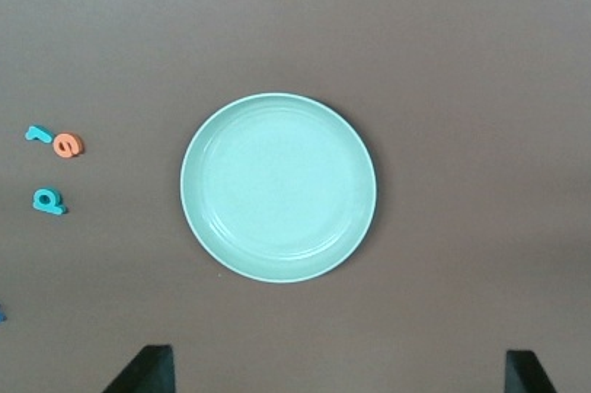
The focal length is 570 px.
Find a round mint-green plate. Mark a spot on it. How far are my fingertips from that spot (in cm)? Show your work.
Where the fingertips would meet: at (344, 361), depth ~ 16.4 cm
Round mint-green plate: at (277, 169), depth ~ 58.7 cm
Ahead = object depth - fingertip depth = 58.7 - 16.4 = 42.3 cm
Right of the fingertips ~ -9.8 cm
Down from the fingertips ~ -4.6 cm
Straight-line distance = sqrt(ahead**2 + right**2 + down**2) = sqrt(42.3**2 + (-9.8)**2 + (-4.6)**2) = 43.7 cm
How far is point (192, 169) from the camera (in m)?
0.572
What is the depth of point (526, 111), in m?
0.577
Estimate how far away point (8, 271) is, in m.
0.620
